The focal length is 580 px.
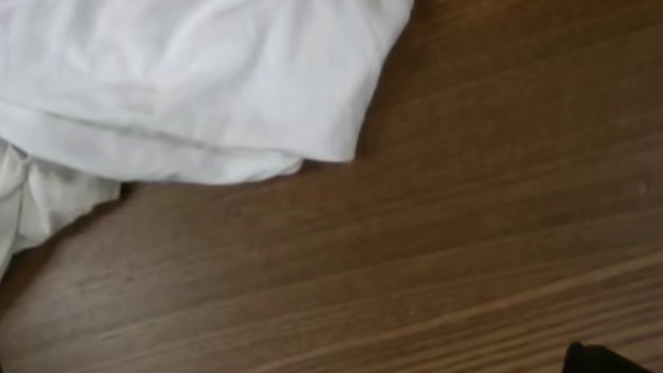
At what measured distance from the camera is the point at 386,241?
26.2 centimetres

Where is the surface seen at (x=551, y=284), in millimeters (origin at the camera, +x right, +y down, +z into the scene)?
(91, 40, 249)

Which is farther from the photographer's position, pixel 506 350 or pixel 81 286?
pixel 81 286

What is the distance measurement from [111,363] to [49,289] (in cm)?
5.0

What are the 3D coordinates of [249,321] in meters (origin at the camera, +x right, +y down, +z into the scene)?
(-0.038, 0.062, 0.269)

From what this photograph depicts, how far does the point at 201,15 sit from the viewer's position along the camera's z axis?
0.779 feet

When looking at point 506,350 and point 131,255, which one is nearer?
point 506,350

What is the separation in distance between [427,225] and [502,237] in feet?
0.104

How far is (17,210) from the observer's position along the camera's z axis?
0.905ft

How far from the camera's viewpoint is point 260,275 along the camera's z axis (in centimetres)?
27.0

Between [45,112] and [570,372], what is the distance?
0.784 feet

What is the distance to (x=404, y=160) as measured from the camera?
10.38 inches

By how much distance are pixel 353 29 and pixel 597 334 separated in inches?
6.22

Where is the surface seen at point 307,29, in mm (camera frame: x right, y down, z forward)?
(-10, -65, 236)

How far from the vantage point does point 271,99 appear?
245mm

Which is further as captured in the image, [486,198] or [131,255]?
[131,255]

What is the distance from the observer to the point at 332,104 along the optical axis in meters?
0.242

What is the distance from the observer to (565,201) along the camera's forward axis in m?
0.251

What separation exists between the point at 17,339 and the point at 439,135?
0.761 feet

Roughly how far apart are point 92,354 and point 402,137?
0.598ft

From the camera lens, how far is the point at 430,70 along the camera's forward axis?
0.868 feet
